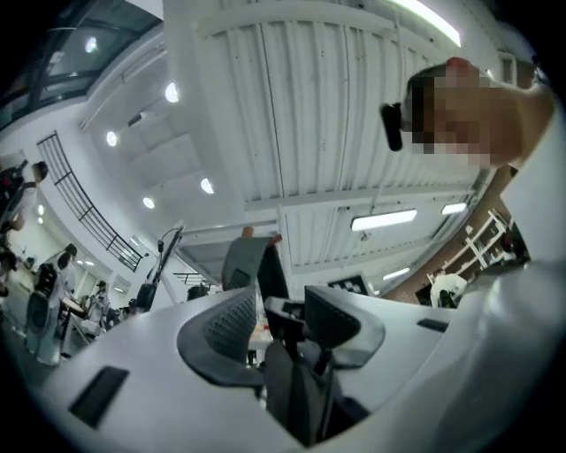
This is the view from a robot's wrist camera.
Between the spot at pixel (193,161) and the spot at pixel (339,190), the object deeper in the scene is the spot at pixel (339,190).
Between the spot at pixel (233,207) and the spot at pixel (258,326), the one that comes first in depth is the spot at pixel (258,326).
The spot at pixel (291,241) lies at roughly 7.7 feet from the camera.
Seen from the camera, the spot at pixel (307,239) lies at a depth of 7.7 feet.
